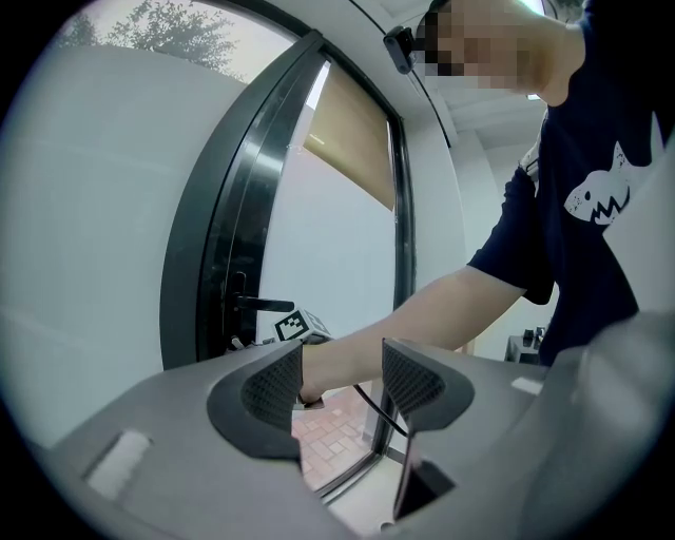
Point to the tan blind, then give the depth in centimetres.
(353, 138), 60.6 cm
